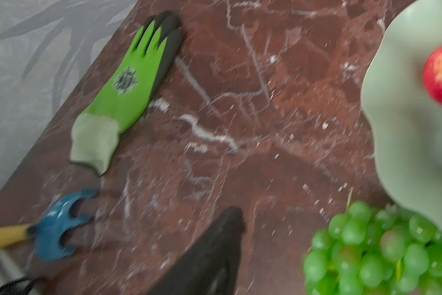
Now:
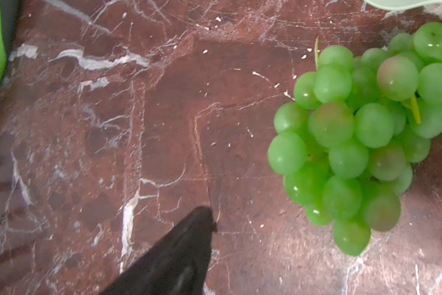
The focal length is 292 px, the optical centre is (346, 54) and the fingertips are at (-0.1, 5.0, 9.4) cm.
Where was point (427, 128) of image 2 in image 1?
[404, 286]
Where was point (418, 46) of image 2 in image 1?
[411, 228]
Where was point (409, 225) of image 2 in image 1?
out of view
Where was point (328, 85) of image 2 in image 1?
[351, 234]
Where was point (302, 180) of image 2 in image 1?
[319, 288]
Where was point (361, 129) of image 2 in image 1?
[363, 271]
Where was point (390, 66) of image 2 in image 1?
[389, 238]
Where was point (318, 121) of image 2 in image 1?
[339, 255]
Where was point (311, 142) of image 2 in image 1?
[330, 263]
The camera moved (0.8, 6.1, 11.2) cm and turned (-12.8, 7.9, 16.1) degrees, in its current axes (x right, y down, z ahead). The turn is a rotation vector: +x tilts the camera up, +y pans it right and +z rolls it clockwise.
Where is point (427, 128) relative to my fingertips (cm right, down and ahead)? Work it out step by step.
Match in image 1: (404, 286)
Lens distortion: small, but non-square pixels can throw off triangulation
Estimated depth ≈ 13.7 cm
Right of the camera ≈ 3.8 cm
Down from the camera ≈ 3.3 cm
Offset = (right, down, depth) - fingertips = (3.8, 3.3, 13.7) - (-0.1, 5.0, 9.4) = (3.9, -1.7, 4.3) cm
Would closing now pinch that exact spot? no
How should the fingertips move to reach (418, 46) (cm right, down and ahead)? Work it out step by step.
Match in image 1: (411, 228)
Lens distortion: small, but non-square pixels can throw off triangulation
Estimated depth ≈ 14.0 cm
Right of the camera = (x - centre x) × depth / focal length = (418 - 346) × 14.0 / 292 = 3.5 cm
Down from the camera = (y - centre y) × depth / focal length = (46 - 54) × 14.0 / 292 = -0.4 cm
Offset = (right, down, depth) - fingertips = (3.5, -0.4, 14.0) - (-0.1, 5.0, 9.4) = (3.6, -5.4, 4.6) cm
Would closing now pinch that exact spot? no
